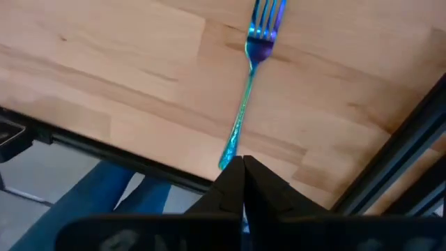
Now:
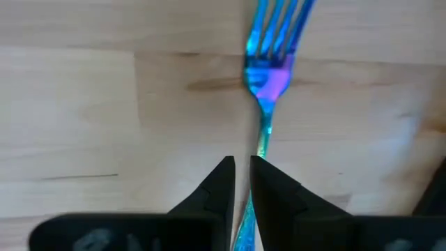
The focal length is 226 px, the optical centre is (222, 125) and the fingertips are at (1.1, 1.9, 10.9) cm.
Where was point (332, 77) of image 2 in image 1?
[307, 62]
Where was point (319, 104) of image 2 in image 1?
[295, 77]
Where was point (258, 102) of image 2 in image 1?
[249, 61]
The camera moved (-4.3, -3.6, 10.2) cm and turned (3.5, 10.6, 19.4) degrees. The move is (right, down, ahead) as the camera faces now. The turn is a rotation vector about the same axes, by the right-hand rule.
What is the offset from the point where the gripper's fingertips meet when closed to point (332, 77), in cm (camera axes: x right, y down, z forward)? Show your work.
Match in image 1: (307, 62)
Lens distortion: small
Without the rotation = (307, 62) rotated by (-3.5, -10.6, -19.4) degrees = (240, 62)
Disparity in x = 240 - 332 = -92 px
Pixels from centre = 240 - 222 = 18 px
Depth = (focal length · move right - pixels from centre · move ahead) / disparity = (226 · (-4.3) - 18 · 10.2) / (-92) = (-971.8 - 183.6) / (-92) = -1155.4 / (-92) = 12.6 cm
Right of the camera = (x - centre x) · depth / focal length = (332 - 222) · 12.6 / 226 = 6.1 cm
Down from the camera = (y - centre y) · depth / focal length = (77 - 125) · 12.6 / 226 = -2.7 cm
From the fingertips = (right, down, depth) - fingertips = (6.1, -2.7, 12.6) - (1.1, 1.9, 10.9) = (5.0, -4.6, 1.7) cm
Is that point where the fingertips would close? no
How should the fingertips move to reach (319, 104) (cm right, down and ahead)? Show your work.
Match in image 1: (295, 77)
Lens distortion: small
Without the rotation = (295, 77) rotated by (-3.5, -10.6, -19.4) degrees = (234, 79)
Disparity in x = 234 - 319 = -85 px
Pixels from centre = 234 - 222 = 12 px
Depth = (focal length · move right - pixels from centre · move ahead) / disparity = (226 · (-4.3) - 12 · 10.2) / (-85) = (-971.8 - 122.4) / (-85) = -1094.2 / (-85) = 12.9 cm
Right of the camera = (x - centre x) · depth / focal length = (319 - 222) · 12.9 / 226 = 5.5 cm
Down from the camera = (y - centre y) · depth / focal length = (104 - 125) · 12.9 / 226 = -1.2 cm
From the fingertips = (right, down, depth) - fingertips = (5.5, -1.2, 12.9) - (1.1, 1.9, 10.9) = (4.4, -3.1, 2.0) cm
Is that point where the fingertips would close? no
